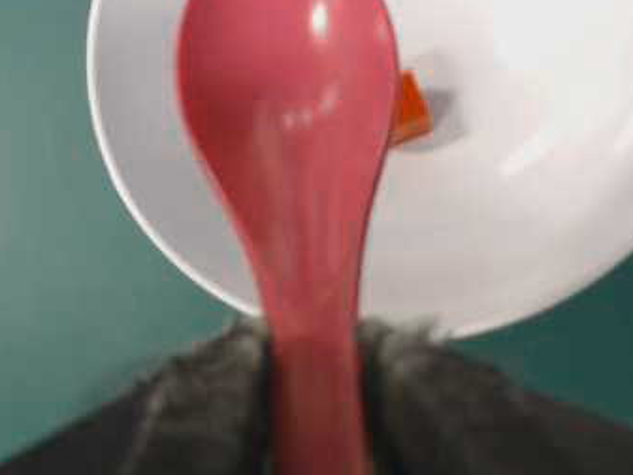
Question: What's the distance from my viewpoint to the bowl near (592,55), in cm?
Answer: It's 31.9 centimetres away.

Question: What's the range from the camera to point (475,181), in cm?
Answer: About 32.2 centimetres from the camera.

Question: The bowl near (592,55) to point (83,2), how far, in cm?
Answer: Just about 15.6 centimetres.

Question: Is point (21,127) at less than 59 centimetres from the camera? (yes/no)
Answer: yes

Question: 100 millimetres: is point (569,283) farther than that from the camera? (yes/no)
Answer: yes

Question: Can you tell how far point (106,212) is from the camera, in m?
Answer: That's 0.358 metres.

